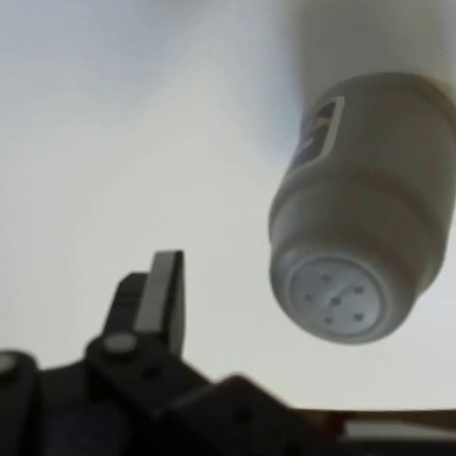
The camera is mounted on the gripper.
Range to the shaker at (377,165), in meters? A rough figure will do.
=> 0.15 m
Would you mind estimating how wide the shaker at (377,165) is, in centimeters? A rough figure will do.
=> 4 cm
